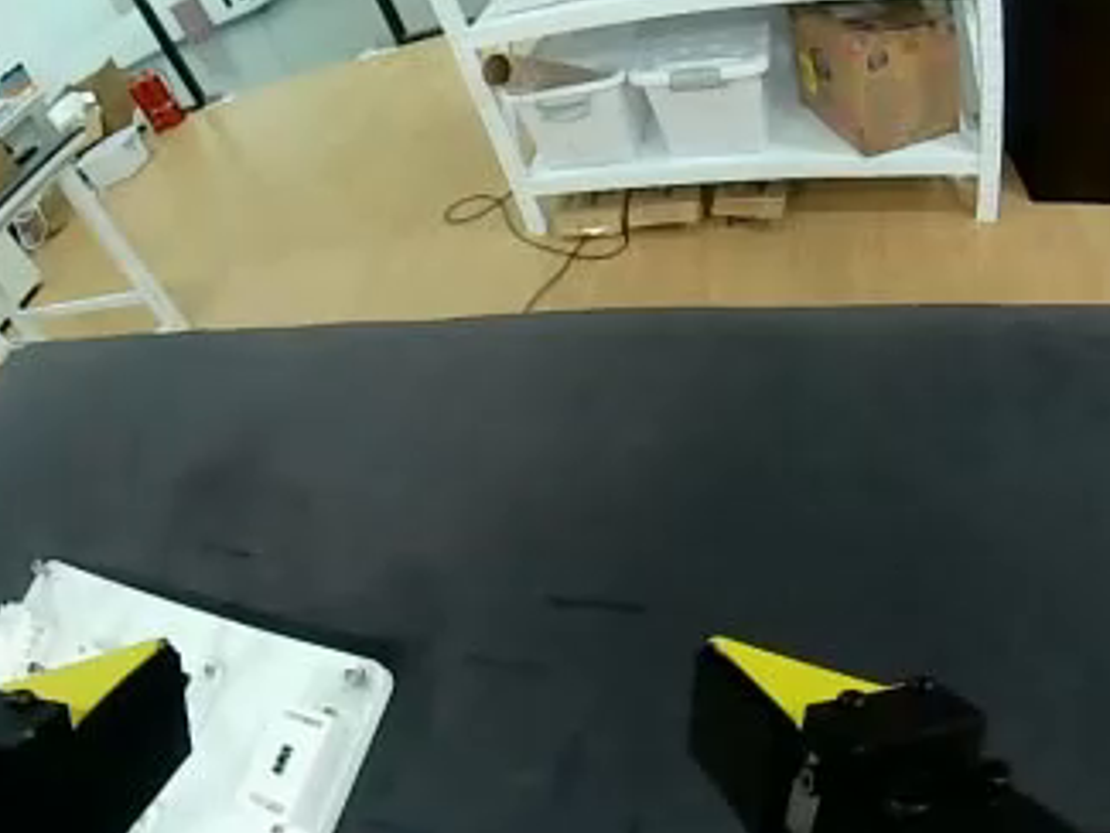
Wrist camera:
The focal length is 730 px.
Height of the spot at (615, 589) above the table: 0.00 m
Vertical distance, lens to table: 0.27 m
